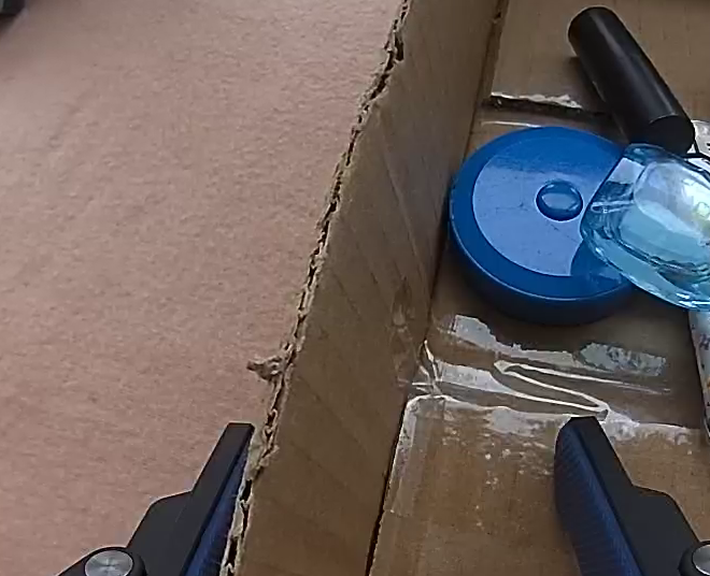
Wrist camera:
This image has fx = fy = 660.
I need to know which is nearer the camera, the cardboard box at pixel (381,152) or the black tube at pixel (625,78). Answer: The cardboard box.
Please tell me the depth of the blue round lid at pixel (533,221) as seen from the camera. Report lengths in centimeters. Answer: 13.7 centimeters.
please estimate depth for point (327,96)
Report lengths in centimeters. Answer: 18.8 centimeters.
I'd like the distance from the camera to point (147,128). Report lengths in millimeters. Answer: 193 millimeters.
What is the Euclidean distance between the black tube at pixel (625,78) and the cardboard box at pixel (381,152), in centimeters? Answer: 8.3 centimeters.
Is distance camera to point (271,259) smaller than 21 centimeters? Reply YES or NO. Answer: YES.
